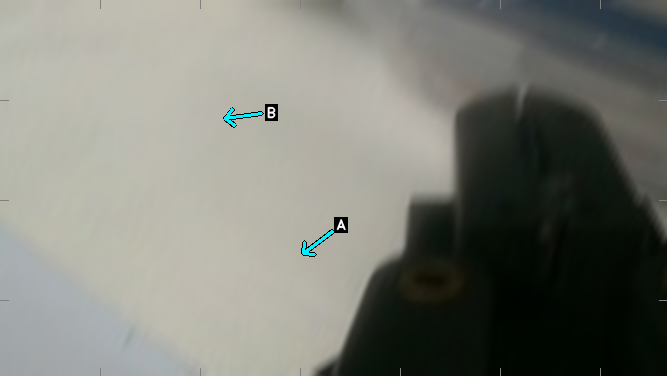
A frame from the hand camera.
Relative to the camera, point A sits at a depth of 14.4 cm.
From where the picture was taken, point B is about 16.5 cm away.
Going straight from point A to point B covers 3.8 cm.
